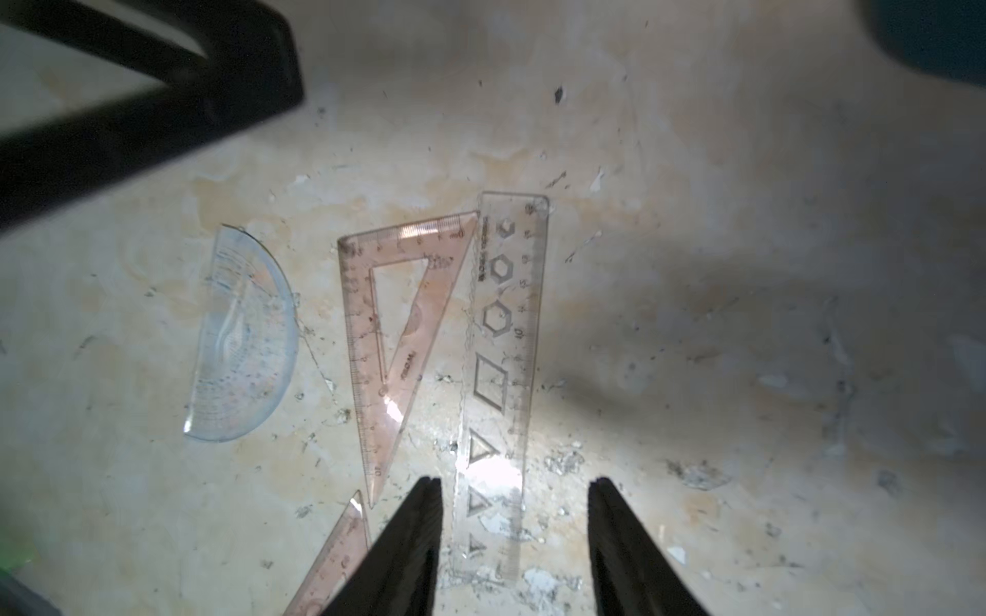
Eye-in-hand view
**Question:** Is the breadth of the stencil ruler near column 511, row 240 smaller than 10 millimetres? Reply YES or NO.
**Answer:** NO

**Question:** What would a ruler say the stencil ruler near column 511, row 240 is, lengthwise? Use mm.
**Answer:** about 164 millimetres

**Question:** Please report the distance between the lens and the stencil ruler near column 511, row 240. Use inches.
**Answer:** about 6.0 inches

